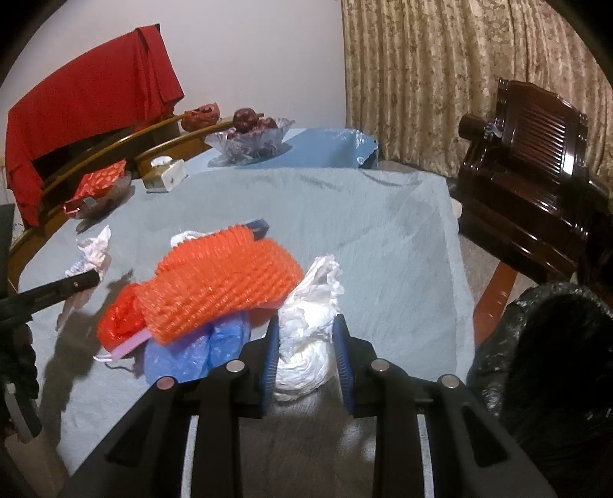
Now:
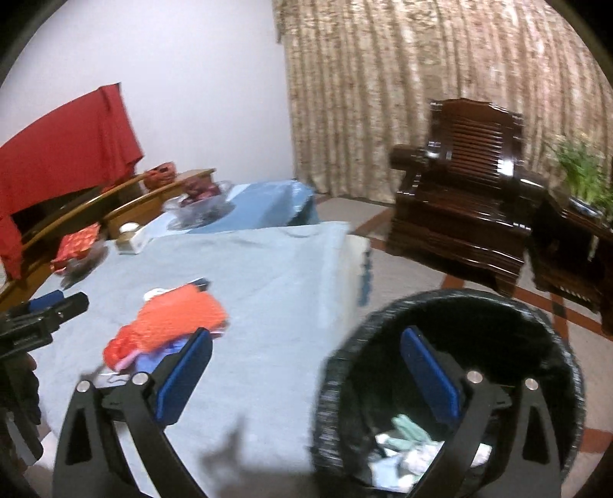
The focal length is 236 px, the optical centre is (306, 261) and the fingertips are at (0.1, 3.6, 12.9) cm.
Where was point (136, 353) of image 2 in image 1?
[144, 333]
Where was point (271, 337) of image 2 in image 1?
[381, 318]
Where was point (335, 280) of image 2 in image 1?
[458, 245]
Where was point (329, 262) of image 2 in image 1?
[448, 222]
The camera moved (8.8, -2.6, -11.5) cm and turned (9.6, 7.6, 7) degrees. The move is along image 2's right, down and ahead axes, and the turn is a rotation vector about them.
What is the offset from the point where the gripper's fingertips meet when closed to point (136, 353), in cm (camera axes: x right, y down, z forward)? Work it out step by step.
In image 1: (144, 333)
Lens distortion: too large to triangulate
Depth by eye ≈ 22.9 cm
Right of the camera ≈ -22.1 cm
Down from the camera ≈ 11.9 cm
From the fingertips = (right, down, depth) - fingertips = (-22.1, 11.9, 22.9) - (0.1, 3.6, 12.9) = (-22.2, 8.3, 10.0) cm
Between the fingers? no
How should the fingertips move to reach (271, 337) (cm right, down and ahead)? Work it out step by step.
In image 1: (381, 318)
Lens distortion: small
Without the rotation = (381, 318) rotated by (-9.6, -7.6, -7) degrees = (360, 351)
Parallax in x = 360 - 271 = 89 px
Pixels from centre = 360 - 306 = 54 px
Depth = (focal length × move right - pixels from centre × move ahead) / parallax = (236 × 8.8 - 54 × (-11.5)) / 89 = (2076.8 - (-621)) / 89 = 2697.8 / 89 = 30.3 cm
Right of the camera ≈ -4.7 cm
Down from the camera ≈ 10.2 cm
From the fingertips = (right, down, depth) - fingertips = (-4.7, 10.2, 30.3) - (0.1, 3.6, 12.9) = (-4.8, 6.6, 17.4) cm
Between the fingers? no
